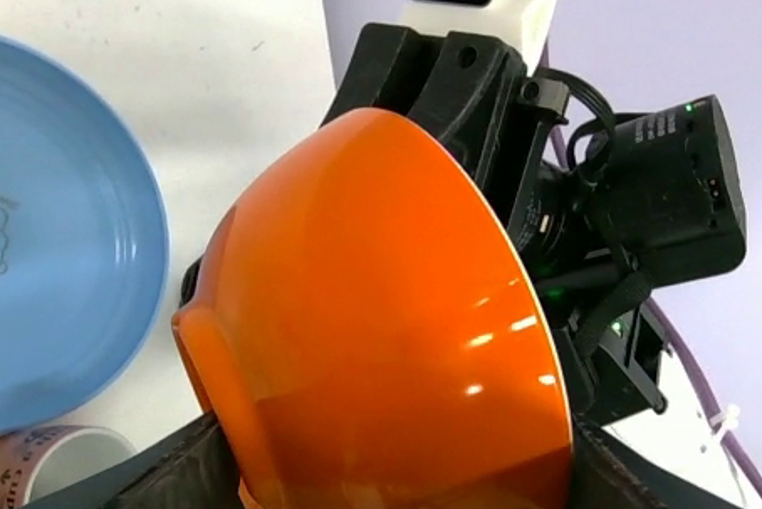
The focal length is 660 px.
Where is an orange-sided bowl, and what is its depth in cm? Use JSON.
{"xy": [363, 338], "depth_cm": 11.5}
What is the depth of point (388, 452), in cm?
11.8
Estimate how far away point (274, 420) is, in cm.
12.4
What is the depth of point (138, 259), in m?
0.41
